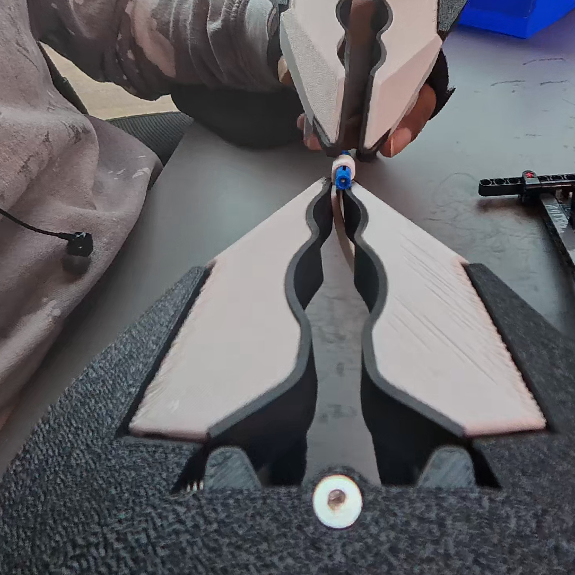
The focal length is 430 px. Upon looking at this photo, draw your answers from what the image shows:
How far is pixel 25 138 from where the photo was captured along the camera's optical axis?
23.1cm

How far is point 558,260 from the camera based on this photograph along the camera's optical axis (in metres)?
0.206

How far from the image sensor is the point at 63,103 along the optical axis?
289mm

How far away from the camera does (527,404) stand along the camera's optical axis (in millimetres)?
66

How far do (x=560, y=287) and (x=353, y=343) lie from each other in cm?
10.6

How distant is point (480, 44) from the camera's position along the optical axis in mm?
356

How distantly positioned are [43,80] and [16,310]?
144 millimetres

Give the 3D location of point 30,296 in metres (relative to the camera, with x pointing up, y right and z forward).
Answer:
(-0.001, -0.123, 0.232)

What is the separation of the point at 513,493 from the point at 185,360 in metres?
0.054

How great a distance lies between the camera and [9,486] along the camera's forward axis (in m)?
0.068

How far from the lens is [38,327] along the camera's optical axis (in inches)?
8.98

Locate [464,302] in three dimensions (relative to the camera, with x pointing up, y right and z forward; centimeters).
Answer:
(-0.2, 3.6, 8.3)

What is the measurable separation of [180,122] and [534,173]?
0.379 metres

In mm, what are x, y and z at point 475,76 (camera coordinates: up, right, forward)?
(183, 163, 326)

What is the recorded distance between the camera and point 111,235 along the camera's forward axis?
0.844 feet

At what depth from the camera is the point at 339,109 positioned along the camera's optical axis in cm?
13.3
